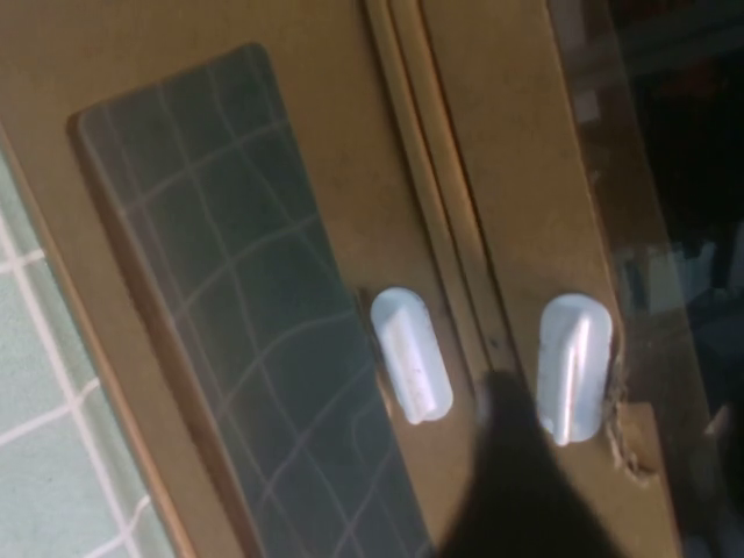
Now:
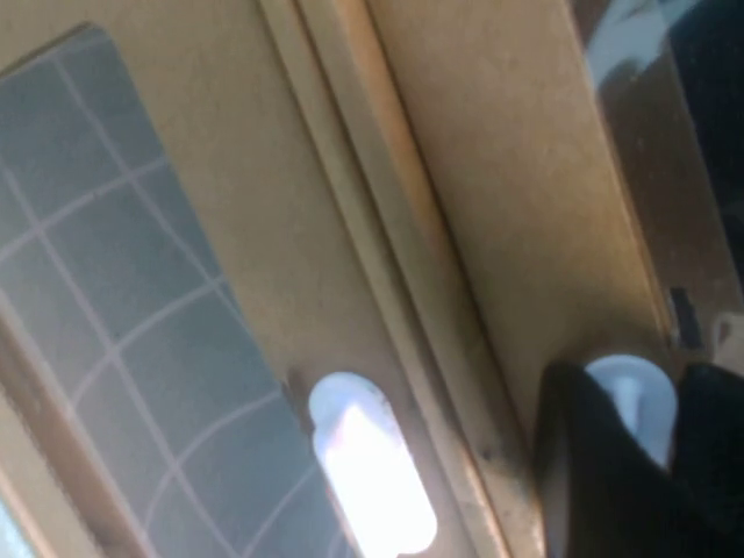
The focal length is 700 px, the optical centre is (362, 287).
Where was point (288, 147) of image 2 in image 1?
[375, 144]
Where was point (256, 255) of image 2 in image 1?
[345, 213]
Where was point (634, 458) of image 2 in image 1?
on the gripper
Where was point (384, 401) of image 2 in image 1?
[424, 307]
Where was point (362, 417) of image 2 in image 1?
[408, 317]
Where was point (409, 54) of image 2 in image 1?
[454, 93]
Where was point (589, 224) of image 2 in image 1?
[556, 201]
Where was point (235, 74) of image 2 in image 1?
[346, 99]
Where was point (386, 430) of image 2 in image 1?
[422, 330]
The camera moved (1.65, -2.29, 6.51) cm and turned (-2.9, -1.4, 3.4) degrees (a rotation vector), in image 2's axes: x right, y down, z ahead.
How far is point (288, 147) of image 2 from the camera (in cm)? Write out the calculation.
In image 1: (375, 144)
Lens distortion: small
Corrected for the turn = (375, 144) rotated by (2.9, 1.4, -3.4) degrees = (383, 106)
Shift in x = 383 − 288 = 95 px
Pixels from centre = 383 − 362 = 21 px
Depth = (focal length × move right − pixels from centre × move ahead) / shift = (700 × 1.65 − 21 × 6.51) / 95 = (1155 − 136.71) / 95 = 1018.29 / 95 = 10.7 cm
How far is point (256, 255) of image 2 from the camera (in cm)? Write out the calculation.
In image 1: (345, 213)
Lens distortion: small
Corrected for the turn = (345, 213) rotated by (2.9, 1.4, -3.4) degrees = (357, 178)
Shift in x = 357 − 256 = 101 px
Pixels from centre = 357 − 362 = -5 px
Depth = (focal length × move right − pixels from centre × move ahead) / shift = (700 × 1.65 − (-5) × 6.51) / 101 = (1155 − (-32.55)) / 101 = 1187.55 / 101 = 11.8 cm
